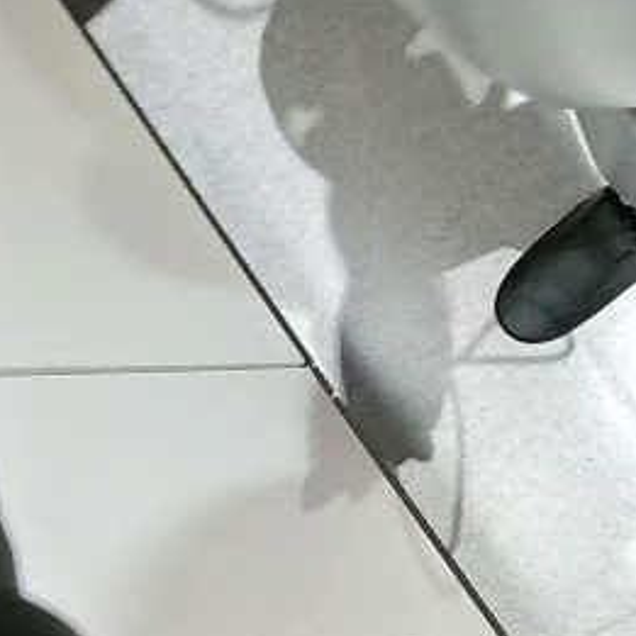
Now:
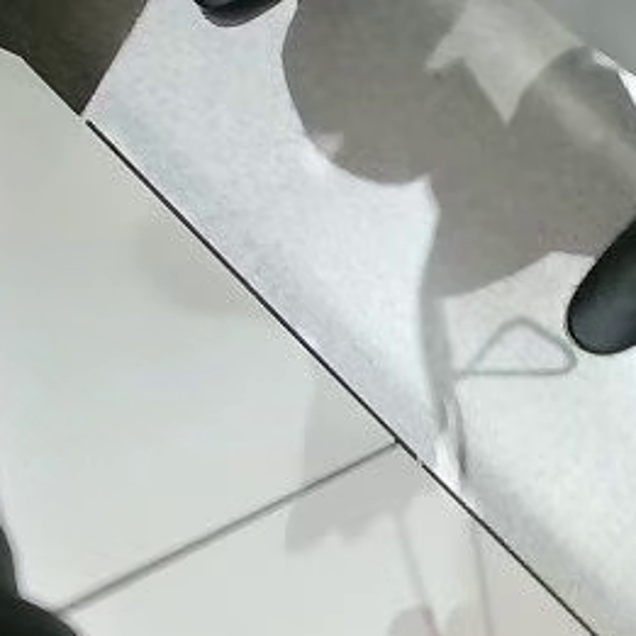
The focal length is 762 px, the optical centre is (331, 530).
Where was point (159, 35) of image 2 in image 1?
out of view
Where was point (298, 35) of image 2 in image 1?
out of view
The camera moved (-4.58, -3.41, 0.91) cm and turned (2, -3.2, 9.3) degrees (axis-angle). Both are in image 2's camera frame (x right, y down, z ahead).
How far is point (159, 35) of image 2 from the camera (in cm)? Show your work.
Match in image 1: out of view, so can't triangulate
Estimated depth ~ 62.2 cm
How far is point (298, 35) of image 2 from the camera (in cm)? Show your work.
Match in image 1: out of view, so can't triangulate
Estimated depth ~ 59.3 cm
